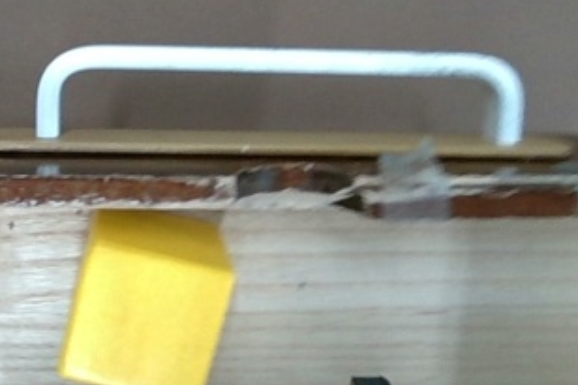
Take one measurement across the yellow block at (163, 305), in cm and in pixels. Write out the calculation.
Real size ≈ 4.9 cm
Opposite edges: (77, 286), (223, 319)
Size in the image = √((223 - 77)² + (319 - 286)²) = 150 px
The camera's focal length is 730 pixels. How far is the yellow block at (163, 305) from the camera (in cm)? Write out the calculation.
Depth = focal length × real size / size in the image = 730 × 4.9 / 150 = 23.8 cm
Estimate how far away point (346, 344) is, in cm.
29.9
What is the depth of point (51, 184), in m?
0.206
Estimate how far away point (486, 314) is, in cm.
30.2
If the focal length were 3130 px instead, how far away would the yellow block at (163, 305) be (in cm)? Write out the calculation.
Depth = focal length × real size / size in the image = 3130 × 4.9 / 150 = 102.2 cm
